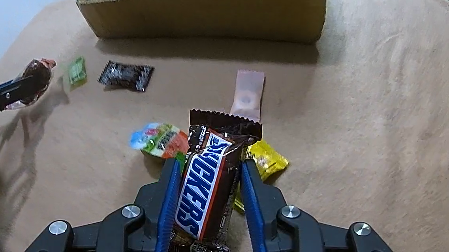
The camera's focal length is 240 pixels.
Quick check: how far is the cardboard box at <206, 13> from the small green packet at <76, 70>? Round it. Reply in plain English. The Euclidean distance from the cardboard box at <206, 13> to the small green packet at <76, 70> measures 16 cm.
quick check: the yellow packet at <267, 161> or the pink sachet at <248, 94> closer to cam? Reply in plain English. Between the yellow packet at <267, 161> and the pink sachet at <248, 94>, the one more in the foreground is the yellow packet.
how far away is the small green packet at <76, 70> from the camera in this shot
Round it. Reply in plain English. From where the picture was taken, the small green packet at <76, 70> is about 25 cm away.
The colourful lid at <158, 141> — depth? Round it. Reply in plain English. The distance between the lens and the colourful lid at <158, 141> is 15 cm.
